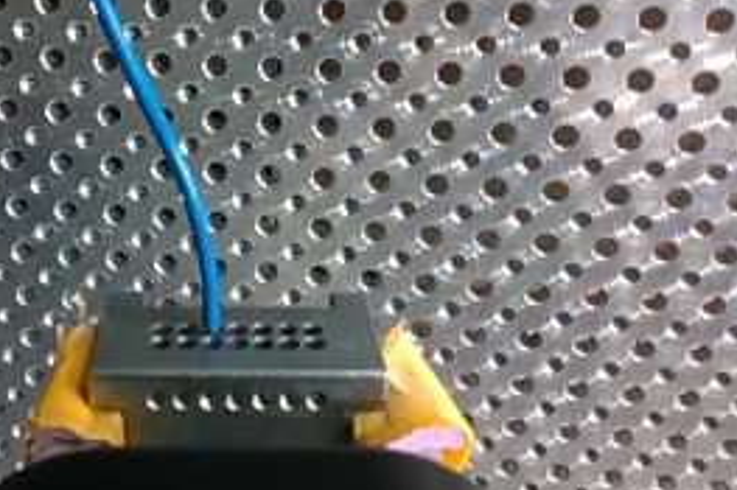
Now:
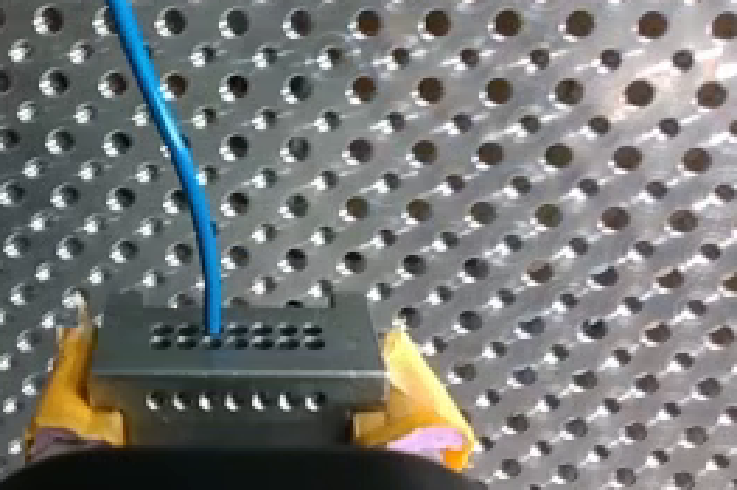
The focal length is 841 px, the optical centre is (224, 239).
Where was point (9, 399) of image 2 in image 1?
[12, 388]
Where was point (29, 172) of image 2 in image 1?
[33, 188]
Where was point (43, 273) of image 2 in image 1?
[44, 275]
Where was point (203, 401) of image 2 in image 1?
moved
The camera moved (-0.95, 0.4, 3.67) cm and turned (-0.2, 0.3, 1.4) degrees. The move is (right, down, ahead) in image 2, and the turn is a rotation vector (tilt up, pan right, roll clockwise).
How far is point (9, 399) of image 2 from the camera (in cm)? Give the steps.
Match in image 1: (12, 388)
Lens distortion: small
Without the rotation = (12, 388) rotated by (0.2, -0.3, -1.4) degrees = (11, 390)
Disparity in y = 390 - 399 = -9 px, too small to triangulate
Estimated depth ~ 33.6 cm
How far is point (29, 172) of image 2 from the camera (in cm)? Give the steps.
Match in image 1: (33, 188)
Lens distortion: small
Without the rotation = (33, 188) rotated by (0.2, -0.3, -1.4) degrees = (27, 190)
Disparity in y = 190 - 172 = 18 px
Pixels from centre = 190 - 239 = -49 px
Depth = (focal length * move down - pixels from centre * move ahead) / disparity = (841 * 0.4 - (-49) * 3.67) / 18 = (336.4 - (-179.83)) / 18 = 516.23 / 18 = 28.7 cm
